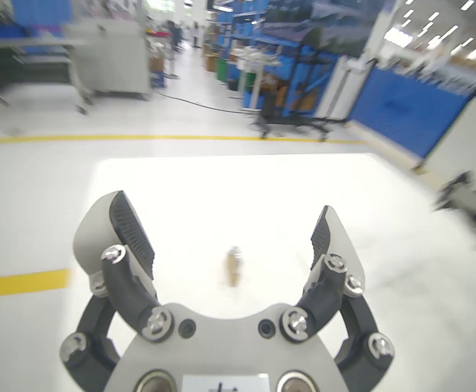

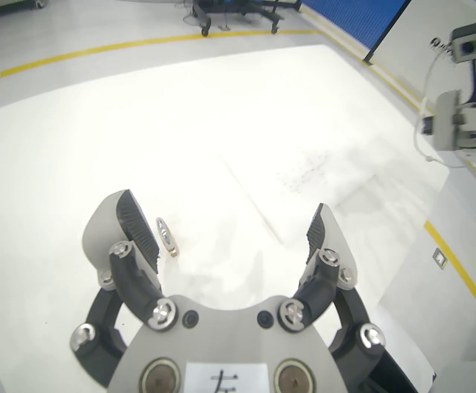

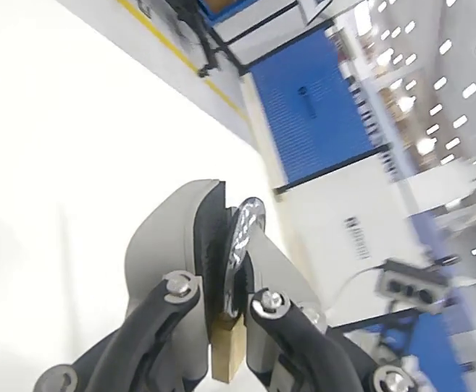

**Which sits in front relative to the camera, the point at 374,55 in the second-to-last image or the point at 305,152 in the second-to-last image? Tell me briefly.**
It's the point at 305,152 in the second-to-last image.

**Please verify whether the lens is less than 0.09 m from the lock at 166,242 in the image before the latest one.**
no

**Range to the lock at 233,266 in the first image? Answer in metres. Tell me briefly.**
It's roughly 0.28 m from the lens.

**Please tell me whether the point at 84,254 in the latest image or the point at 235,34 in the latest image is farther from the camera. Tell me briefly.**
I'd go with the point at 235,34 in the latest image.

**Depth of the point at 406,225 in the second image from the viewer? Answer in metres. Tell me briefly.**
Depth: 0.35 m.

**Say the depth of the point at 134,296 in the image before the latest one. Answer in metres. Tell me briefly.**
Approximately 0.07 m.

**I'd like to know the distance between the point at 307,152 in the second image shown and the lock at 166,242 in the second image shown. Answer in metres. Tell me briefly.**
Just about 0.31 m.

